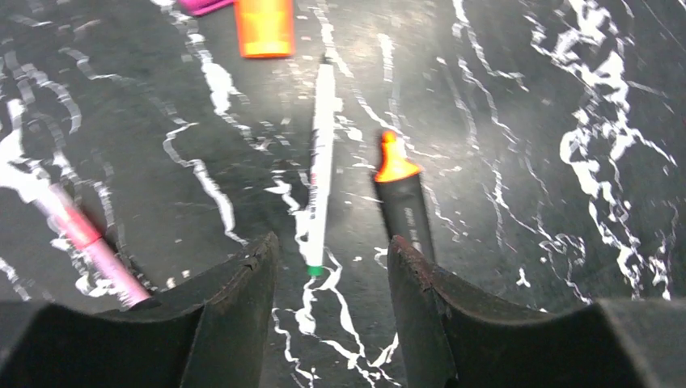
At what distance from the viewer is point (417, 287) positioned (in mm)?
95

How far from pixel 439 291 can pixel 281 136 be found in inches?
5.98

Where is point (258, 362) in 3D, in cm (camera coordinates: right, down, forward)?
(-2.5, 5.4, 11.3)

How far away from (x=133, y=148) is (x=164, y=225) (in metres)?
0.049

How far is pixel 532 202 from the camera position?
241 millimetres

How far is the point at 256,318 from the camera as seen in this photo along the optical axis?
108 mm

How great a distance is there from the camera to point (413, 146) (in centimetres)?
22.2

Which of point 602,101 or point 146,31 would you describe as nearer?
point 146,31

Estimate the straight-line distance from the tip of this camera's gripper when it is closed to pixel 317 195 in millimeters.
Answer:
67

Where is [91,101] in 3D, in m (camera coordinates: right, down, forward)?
(-0.138, -0.054, 0.195)

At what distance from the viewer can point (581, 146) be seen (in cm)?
23.5

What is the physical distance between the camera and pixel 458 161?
0.228 meters

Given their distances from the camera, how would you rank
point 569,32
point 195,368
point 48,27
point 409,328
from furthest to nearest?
point 569,32 → point 48,27 → point 409,328 → point 195,368

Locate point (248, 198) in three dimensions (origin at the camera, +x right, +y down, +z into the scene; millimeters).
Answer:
(-55, 1, 218)

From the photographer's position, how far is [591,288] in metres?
0.262

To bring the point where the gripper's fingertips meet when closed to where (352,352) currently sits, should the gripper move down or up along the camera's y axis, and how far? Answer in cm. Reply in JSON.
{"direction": "down", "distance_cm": 9.4}

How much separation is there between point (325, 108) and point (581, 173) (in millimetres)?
183

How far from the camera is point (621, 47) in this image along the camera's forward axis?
0.223 meters

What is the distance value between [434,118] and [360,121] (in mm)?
47

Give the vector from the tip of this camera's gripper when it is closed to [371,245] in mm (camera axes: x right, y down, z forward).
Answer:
(26, 14, 85)

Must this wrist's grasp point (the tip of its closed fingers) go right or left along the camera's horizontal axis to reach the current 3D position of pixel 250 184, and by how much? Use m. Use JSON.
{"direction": "left", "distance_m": 0.051}

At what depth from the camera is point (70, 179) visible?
203mm

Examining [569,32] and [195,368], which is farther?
[569,32]

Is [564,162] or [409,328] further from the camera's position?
[564,162]

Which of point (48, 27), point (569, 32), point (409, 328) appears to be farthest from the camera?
point (569, 32)

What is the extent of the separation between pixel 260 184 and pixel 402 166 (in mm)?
87
